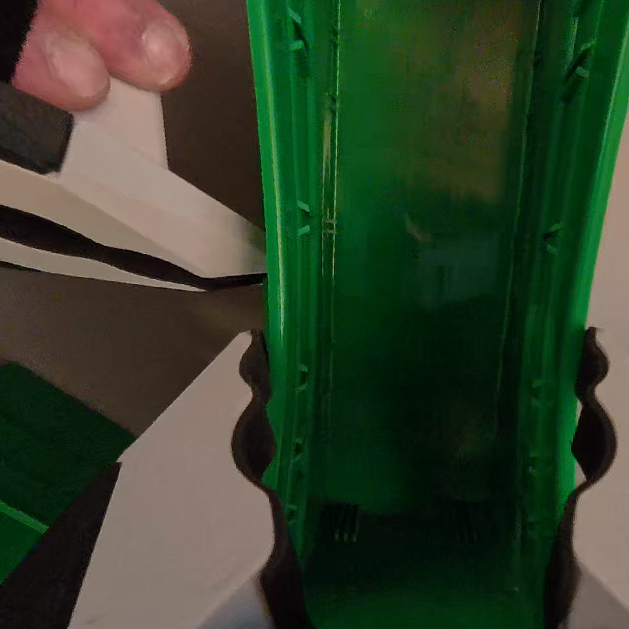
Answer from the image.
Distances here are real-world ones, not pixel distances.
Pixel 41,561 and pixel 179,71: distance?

11.8 cm

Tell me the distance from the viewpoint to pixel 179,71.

15.0 cm

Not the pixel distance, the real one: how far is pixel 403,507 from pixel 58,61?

18.5 cm

